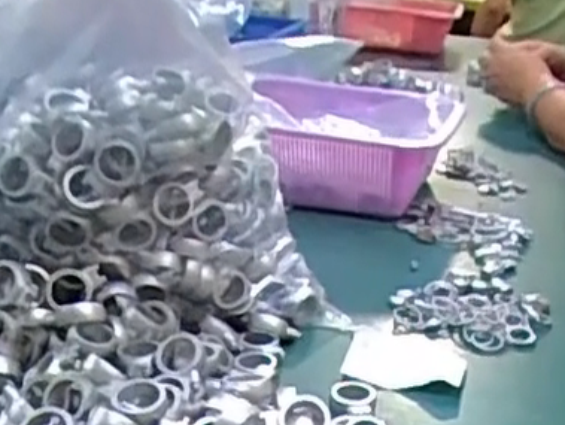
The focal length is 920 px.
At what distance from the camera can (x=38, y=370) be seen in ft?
1.652

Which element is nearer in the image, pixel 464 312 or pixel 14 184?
pixel 14 184

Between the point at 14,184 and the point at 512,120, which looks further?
the point at 512,120

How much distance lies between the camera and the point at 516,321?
0.612m

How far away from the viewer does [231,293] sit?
0.595 meters

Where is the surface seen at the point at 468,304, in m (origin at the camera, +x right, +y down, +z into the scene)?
(0.131, 0.065, 0.640)

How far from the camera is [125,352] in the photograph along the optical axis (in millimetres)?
518

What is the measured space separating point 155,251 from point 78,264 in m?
0.046

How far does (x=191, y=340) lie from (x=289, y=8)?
4.222ft

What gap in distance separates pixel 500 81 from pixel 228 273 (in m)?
0.651

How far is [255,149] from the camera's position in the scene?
2.069 feet

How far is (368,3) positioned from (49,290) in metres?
1.088

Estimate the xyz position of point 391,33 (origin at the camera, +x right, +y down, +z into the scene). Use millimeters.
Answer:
(192, -314, 1627)

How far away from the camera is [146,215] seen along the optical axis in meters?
0.556

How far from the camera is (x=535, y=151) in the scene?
1022 mm

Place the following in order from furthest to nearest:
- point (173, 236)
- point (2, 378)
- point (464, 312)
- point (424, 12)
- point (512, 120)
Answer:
point (424, 12), point (512, 120), point (464, 312), point (173, 236), point (2, 378)

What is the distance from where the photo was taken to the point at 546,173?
0.945m

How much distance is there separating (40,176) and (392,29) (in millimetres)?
1163

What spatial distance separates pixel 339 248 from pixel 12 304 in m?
0.311

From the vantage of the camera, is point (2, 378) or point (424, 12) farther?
point (424, 12)

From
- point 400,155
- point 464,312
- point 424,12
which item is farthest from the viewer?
point 424,12

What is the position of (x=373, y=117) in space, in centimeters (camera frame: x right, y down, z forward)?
(9.4, -9.8, 95.4)

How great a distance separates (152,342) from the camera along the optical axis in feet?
1.735
